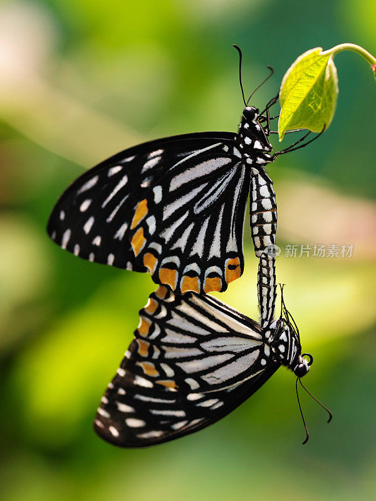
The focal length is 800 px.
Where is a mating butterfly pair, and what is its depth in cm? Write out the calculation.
Position in the image: (190, 261)
Endpoints: (180, 136), (185, 434)
Size in pixels = √((185 − 180)² + (434 − 136)²) = 298 px
Real size ≈ 6.3 cm
Depth = focal length × real size / size in pixels = 800 × 6.3 / 298 = 16.9 cm
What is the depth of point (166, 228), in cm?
16.5
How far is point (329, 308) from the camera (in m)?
0.242
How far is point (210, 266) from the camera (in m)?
0.153
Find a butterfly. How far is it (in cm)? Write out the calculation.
Position in the image: (177, 205)
Endpoints: (54, 241), (308, 141)
Size in pixels = √((308 − 54)² + (241 − 141)²) = 273 px
Real size ≈ 5.7 cm
Depth = focal length × real size / size in pixels = 800 × 5.7 / 273 = 16.7 cm
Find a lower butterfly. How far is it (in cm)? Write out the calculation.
Position in the image: (190, 369)
Endpoints: (94, 421), (287, 318)
Size in pixels = √((287 − 94)² + (421 − 318)²) = 219 px
Real size ≈ 5.0 cm
Depth = focal length × real size / size in pixels = 800 × 5.0 / 219 = 18.3 cm
